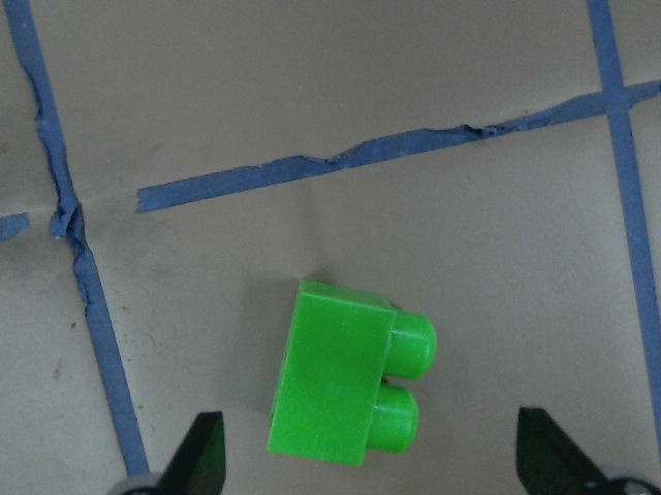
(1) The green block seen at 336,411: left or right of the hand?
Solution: left
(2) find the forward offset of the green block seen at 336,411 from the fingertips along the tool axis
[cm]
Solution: 1.8 centimetres
